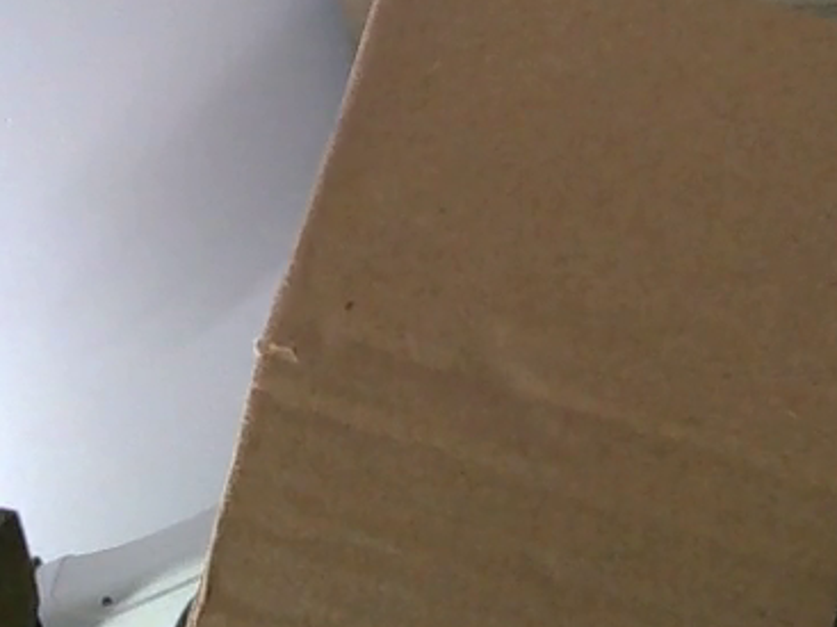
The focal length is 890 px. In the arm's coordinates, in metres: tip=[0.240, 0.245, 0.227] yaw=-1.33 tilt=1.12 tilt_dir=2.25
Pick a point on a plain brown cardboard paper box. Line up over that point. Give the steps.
Plain brown cardboard paper box: at (580, 352)
Spot straight below the gripper: (425, 558)
Gap right in the picture: about -0.004 m
Gap up in the picture: about 0.020 m
Picture right, in the arm's axes = (cos(yaw), sin(yaw)) = (cos(-1.33), sin(-1.33)) = (0.238, -0.971)
Picture up, in the arm's axes = (-sin(yaw), cos(yaw)) = (0.971, 0.238)
Move = gap right * picture right + gap up * picture up = -0.004 * (0.238, -0.971) + 0.020 * (0.971, 0.238) = (0.018, 0.009) m
Goal = tip + move = (0.240, 0.245) + (0.018, 0.009) = (0.258, 0.254) m
Length of the move = sqrt(0.018^2 + 0.009^2) = 0.02012 m
Lined up to begin with (within 0.02 m)? 0.02012 >= 0.02, so no
